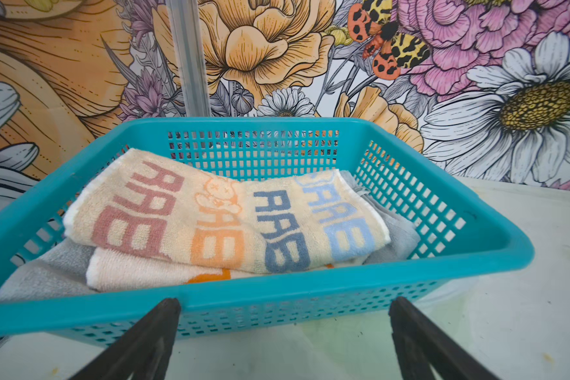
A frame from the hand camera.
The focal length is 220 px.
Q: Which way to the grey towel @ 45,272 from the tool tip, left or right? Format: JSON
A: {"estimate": "left"}
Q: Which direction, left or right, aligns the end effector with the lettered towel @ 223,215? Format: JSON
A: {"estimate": "left"}
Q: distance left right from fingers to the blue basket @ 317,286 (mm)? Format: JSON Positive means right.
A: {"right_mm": 19}
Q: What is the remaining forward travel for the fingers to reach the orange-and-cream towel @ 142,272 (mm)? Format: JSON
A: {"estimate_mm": 43}
